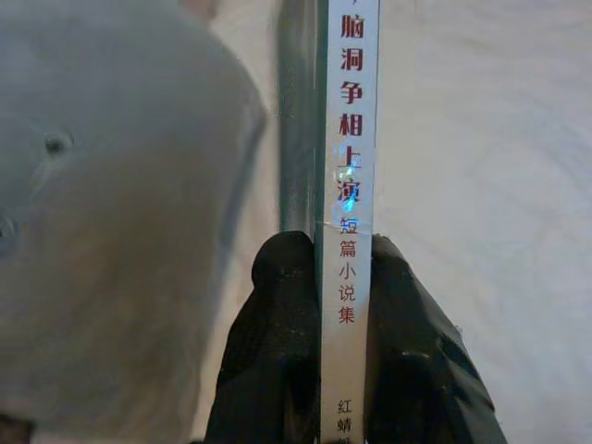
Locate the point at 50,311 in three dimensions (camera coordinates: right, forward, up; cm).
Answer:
(-12.6, 18.9, -4.4)

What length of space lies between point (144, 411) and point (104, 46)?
233mm

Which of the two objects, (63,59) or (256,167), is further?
(256,167)

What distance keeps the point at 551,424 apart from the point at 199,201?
29.0 cm

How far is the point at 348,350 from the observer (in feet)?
0.223

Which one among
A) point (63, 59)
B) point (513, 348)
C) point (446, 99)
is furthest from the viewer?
point (446, 99)

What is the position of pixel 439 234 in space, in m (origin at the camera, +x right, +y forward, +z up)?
(0.130, 0.351, -0.010)

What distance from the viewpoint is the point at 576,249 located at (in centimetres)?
33.3

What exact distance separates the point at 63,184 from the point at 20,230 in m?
0.030

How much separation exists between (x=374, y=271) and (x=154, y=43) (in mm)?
269

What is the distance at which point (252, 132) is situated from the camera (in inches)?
14.41

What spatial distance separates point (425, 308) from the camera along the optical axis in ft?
0.213

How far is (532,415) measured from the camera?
0.854 ft

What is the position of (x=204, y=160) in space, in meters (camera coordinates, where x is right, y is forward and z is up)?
(-0.073, 0.286, 0.048)

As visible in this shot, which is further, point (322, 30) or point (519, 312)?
point (519, 312)

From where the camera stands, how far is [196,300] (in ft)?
0.881

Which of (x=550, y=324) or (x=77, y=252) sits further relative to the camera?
(x=550, y=324)

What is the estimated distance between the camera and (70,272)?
0.636 ft

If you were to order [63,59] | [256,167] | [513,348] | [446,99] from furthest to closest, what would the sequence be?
[446,99] → [256,167] → [513,348] → [63,59]

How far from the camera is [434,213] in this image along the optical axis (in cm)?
36.9

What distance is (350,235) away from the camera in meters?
0.068

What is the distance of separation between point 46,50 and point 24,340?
0.158 m

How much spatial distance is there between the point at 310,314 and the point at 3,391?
211mm
